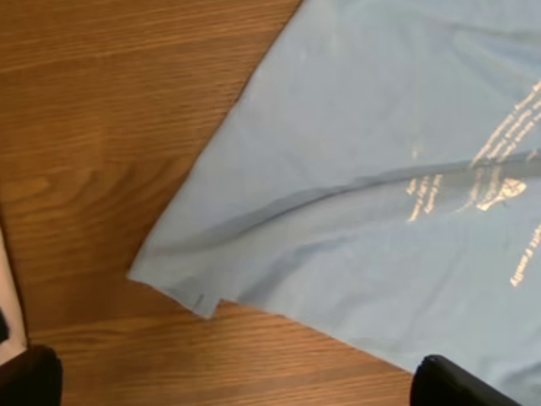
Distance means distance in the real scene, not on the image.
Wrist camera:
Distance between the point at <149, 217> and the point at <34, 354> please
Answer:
11.9 in
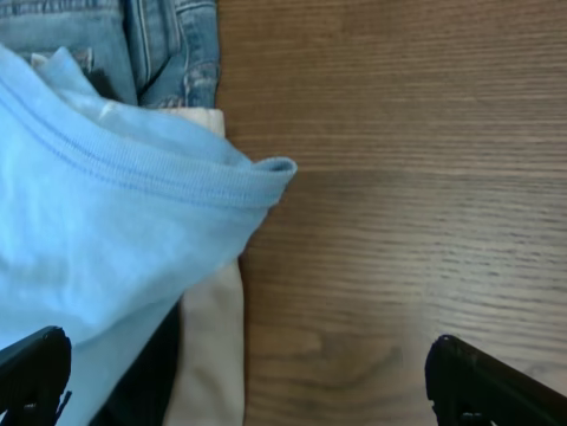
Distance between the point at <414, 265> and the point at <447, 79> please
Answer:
4.1 in
